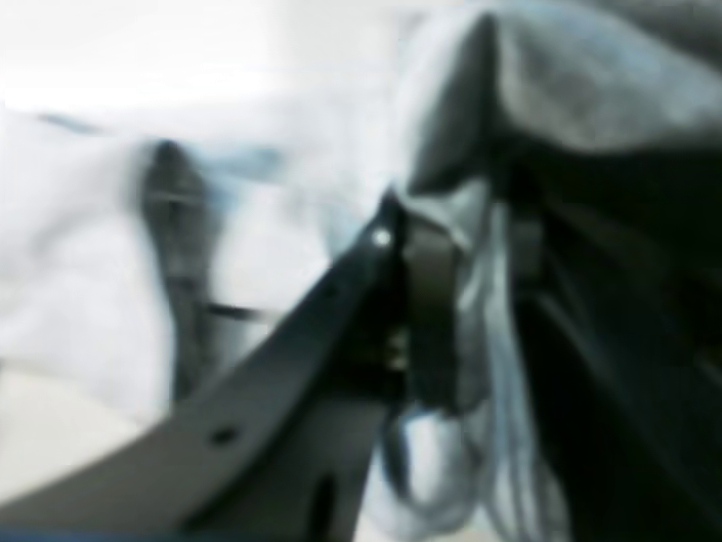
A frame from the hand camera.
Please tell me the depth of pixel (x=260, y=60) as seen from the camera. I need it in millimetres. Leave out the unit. 295
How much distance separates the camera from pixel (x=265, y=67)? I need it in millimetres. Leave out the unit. 293
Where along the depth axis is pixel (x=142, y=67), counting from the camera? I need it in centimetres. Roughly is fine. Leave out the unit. 34
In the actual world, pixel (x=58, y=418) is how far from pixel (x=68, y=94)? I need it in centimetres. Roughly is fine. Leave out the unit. 20
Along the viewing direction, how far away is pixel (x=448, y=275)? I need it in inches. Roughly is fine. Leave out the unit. 4
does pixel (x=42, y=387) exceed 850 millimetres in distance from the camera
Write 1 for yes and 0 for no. 0
